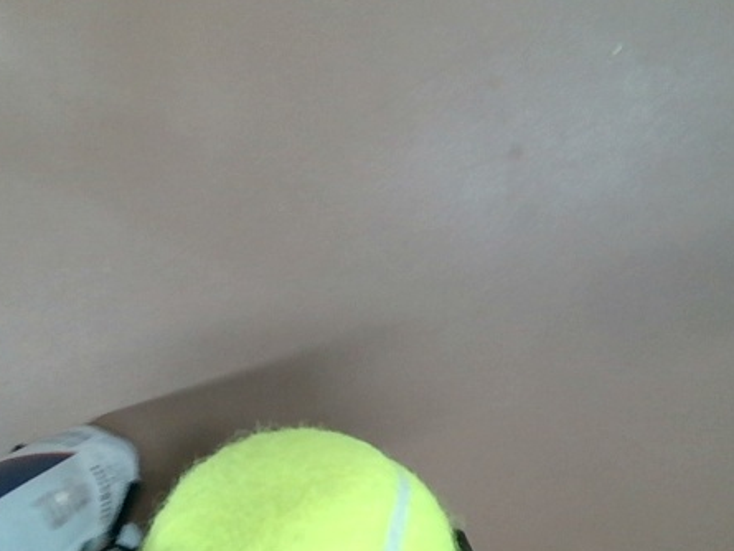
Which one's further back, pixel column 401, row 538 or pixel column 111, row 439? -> pixel column 111, row 439
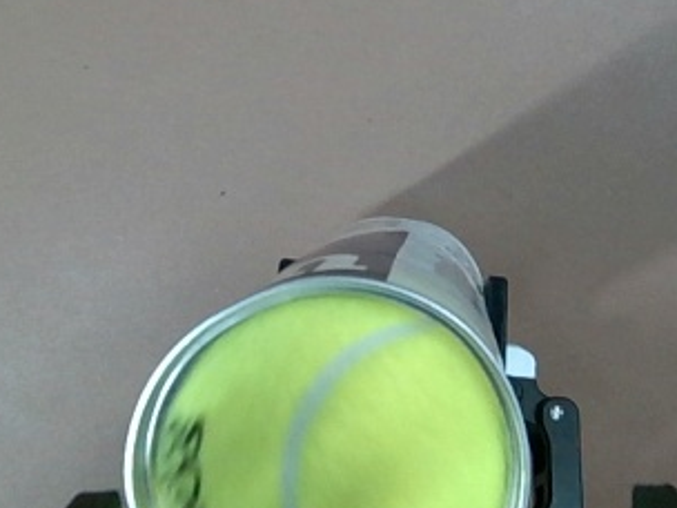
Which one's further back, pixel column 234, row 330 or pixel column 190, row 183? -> pixel column 190, row 183
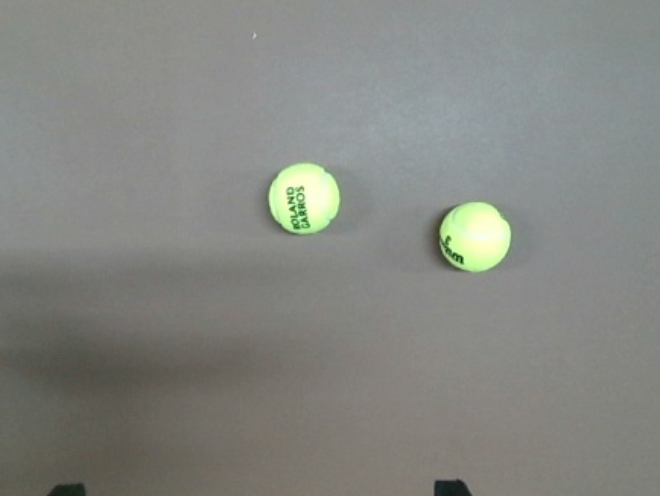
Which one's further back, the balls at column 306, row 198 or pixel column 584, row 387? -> pixel column 584, row 387
